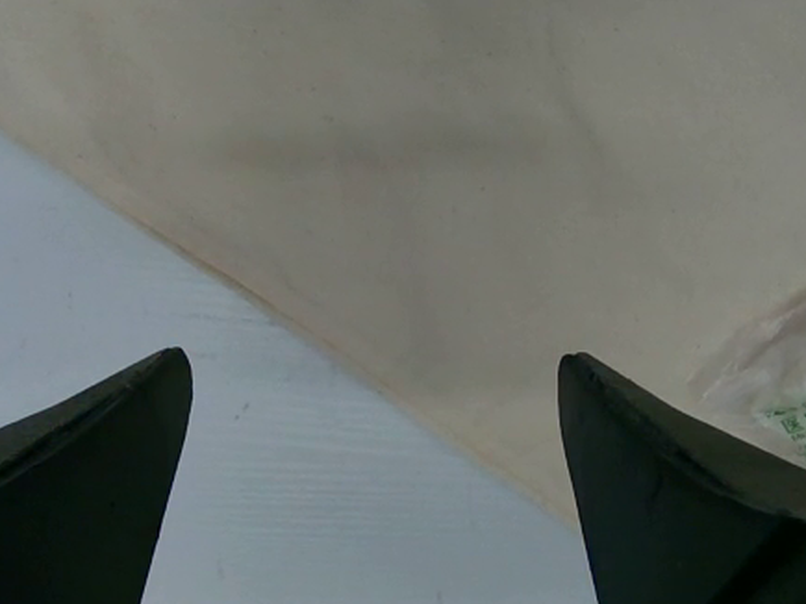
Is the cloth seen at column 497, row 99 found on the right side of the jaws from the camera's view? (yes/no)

Yes.

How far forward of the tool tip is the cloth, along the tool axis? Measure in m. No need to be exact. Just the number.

0.11

